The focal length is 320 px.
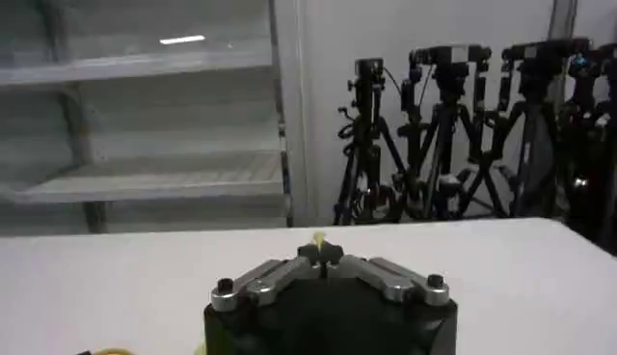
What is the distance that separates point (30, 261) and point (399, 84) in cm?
134.0

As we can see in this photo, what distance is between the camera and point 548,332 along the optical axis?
29.1 cm

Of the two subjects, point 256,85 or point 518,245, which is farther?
point 256,85

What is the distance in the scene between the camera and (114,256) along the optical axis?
0.48 meters

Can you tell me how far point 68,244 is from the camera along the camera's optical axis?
526 millimetres

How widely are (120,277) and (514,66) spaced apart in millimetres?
1306

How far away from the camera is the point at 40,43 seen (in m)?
1.18

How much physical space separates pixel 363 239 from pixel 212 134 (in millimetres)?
1004

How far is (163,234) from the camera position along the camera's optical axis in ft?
1.76

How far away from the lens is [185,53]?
125.5cm

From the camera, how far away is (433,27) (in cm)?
133.0

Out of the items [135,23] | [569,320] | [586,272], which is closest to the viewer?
[569,320]

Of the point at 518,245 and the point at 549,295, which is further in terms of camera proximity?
the point at 518,245

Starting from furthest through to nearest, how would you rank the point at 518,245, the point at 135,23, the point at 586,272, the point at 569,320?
1. the point at 135,23
2. the point at 518,245
3. the point at 586,272
4. the point at 569,320

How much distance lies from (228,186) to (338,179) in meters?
0.65

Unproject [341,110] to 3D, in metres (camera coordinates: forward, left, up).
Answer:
(1.090, -0.100, 0.249)

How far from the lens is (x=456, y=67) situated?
0.97 meters

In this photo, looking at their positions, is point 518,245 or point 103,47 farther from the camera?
point 103,47

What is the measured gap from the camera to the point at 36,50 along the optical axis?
1.16m

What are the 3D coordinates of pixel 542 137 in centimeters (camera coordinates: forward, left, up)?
(104.8, -76.2, 15.3)

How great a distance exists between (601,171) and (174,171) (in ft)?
4.66

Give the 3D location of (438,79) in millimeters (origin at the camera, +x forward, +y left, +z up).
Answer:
(1029, -407, 336)

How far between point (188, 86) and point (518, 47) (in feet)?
3.86
